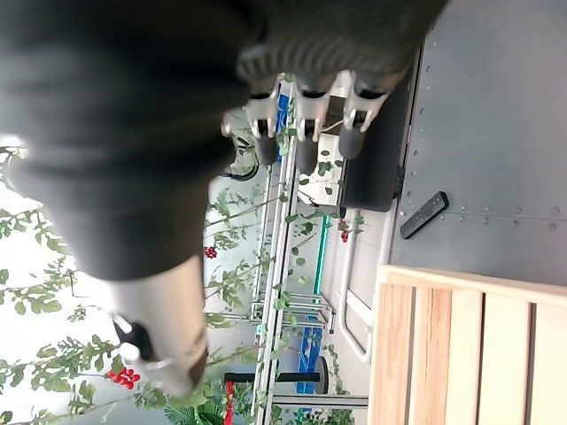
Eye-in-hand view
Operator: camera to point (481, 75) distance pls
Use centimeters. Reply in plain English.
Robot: From the viewpoint of this photo, point (481, 75) is 44.8 cm away.
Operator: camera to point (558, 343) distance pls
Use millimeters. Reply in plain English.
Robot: Point (558, 343) lies at roughly 288 mm from the camera.
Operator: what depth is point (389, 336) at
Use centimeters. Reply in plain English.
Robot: From where the picture was taken, point (389, 336) is about 41.3 cm away.
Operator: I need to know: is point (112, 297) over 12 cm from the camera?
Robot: No.
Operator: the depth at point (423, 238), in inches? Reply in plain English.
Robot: From where the picture was taken, point (423, 238) is about 21.8 in away.
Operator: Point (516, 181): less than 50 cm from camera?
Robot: Yes.
